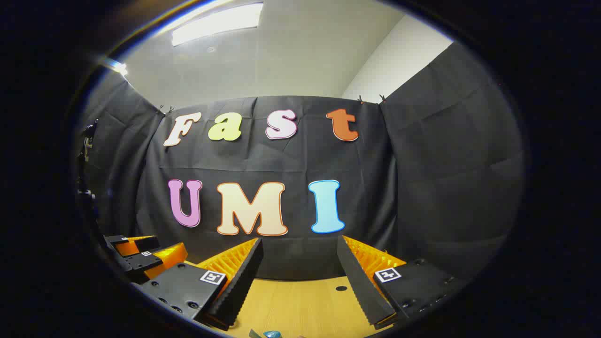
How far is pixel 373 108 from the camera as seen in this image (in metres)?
0.989

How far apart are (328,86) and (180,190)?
2549 mm

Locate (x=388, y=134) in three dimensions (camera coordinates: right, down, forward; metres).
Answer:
(0.608, -0.303, 0.889)

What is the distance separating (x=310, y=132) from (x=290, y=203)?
494mm

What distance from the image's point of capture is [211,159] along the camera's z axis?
0.772 m

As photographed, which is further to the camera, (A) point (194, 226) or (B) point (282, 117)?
(B) point (282, 117)

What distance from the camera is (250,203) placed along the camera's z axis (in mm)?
712

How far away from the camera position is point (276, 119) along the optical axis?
35.69 inches

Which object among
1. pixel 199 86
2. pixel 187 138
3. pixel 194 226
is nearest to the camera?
pixel 194 226

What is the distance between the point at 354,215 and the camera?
0.731 meters

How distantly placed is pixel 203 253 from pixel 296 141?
0.945m

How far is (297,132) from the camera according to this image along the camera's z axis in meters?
0.886

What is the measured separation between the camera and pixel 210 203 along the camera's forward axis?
0.686 meters

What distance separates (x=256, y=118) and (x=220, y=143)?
0.978ft

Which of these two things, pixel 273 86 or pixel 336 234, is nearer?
pixel 336 234

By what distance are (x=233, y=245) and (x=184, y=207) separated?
15.01 inches

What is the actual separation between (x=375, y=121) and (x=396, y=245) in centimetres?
95.5

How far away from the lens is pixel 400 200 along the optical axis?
29.29 inches

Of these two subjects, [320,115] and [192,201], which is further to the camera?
[320,115]

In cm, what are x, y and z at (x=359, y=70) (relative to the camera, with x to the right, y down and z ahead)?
(88.1, -176.2, 163.5)

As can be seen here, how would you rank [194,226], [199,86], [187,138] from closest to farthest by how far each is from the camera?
[194,226] → [187,138] → [199,86]

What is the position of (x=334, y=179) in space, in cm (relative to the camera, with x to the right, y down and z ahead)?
(17.9, 3.5, 80.1)

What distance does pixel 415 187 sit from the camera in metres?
0.650
